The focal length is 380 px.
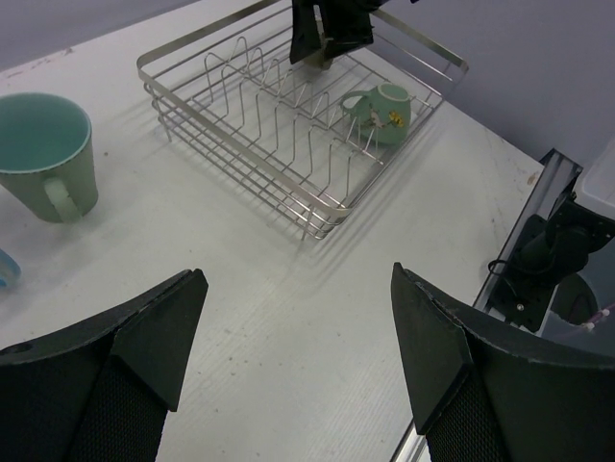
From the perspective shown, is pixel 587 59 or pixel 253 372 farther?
pixel 587 59

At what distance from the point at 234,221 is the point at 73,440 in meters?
0.408

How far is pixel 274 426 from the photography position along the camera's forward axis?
0.366m

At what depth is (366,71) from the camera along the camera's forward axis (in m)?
0.707

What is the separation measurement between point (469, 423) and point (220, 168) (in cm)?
47.4

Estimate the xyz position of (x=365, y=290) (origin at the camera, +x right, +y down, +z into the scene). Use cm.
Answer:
(6.5, 7.0, 46.8)

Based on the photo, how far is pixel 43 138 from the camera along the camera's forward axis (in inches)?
15.60

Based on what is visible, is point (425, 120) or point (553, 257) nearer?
point (553, 257)

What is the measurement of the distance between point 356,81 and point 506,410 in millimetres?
691

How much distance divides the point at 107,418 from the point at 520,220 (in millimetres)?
635

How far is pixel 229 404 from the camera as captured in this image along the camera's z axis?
14.45 inches

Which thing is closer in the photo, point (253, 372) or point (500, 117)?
point (253, 372)

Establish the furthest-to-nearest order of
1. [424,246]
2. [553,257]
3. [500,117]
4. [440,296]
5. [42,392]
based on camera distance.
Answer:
[500,117]
[424,246]
[553,257]
[440,296]
[42,392]

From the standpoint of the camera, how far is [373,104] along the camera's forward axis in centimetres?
55.4

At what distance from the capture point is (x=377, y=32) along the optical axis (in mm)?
771

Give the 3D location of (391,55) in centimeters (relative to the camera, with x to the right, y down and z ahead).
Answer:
(16.3, -37.3, 77.9)

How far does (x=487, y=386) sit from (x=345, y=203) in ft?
1.503

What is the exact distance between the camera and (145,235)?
438 millimetres

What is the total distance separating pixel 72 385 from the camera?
0.239ft

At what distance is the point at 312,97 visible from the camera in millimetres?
634

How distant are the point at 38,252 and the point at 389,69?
651mm

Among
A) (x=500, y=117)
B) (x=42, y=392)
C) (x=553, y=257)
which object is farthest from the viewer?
(x=500, y=117)

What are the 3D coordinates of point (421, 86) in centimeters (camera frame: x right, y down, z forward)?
(21.0, -28.8, 72.7)
